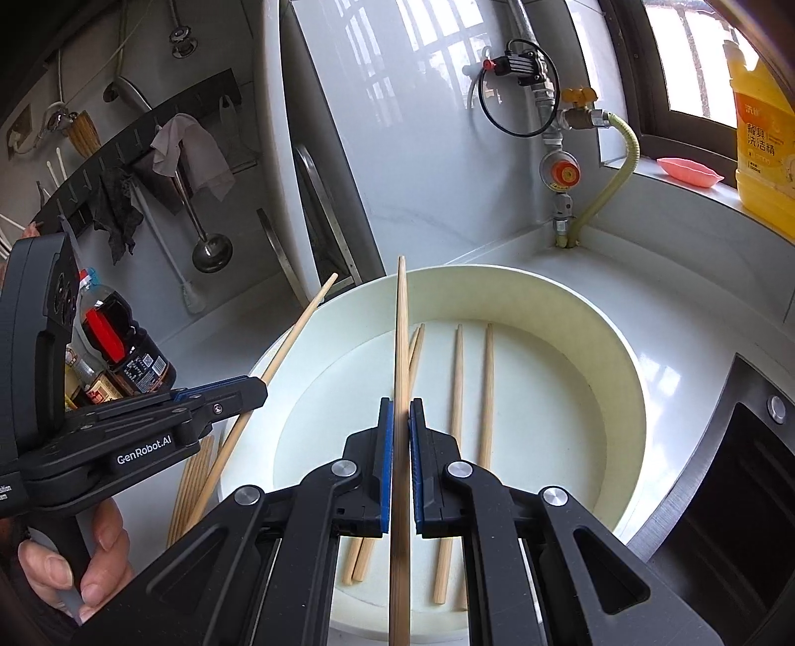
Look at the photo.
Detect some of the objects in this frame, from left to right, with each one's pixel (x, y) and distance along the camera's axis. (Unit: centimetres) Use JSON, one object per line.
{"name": "white cloth", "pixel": [208, 167], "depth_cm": 32.5}
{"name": "metal ladle", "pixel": [212, 253], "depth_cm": 40.5}
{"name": "white round basin", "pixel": [569, 414], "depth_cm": 19.4}
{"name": "yellow gas hose", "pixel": [631, 161], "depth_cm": 22.7}

